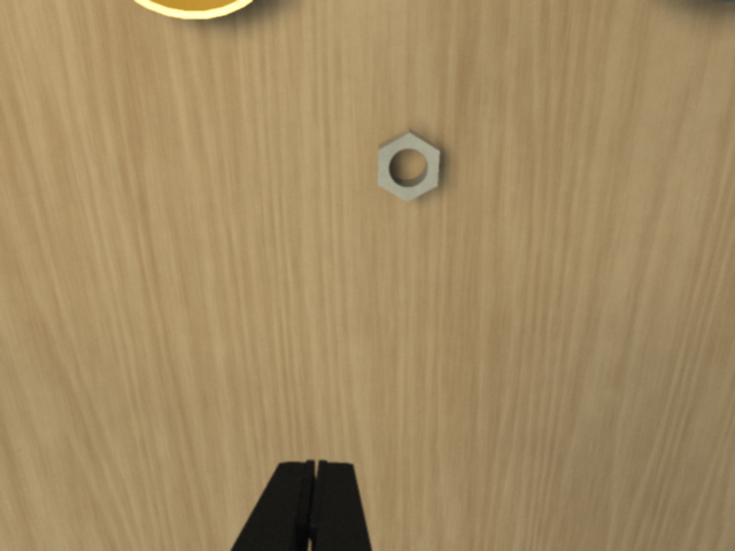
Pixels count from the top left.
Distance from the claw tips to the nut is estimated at 8.0 in.
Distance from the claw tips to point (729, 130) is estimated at 11.7 in.
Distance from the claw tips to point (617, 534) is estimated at 14.9 in.
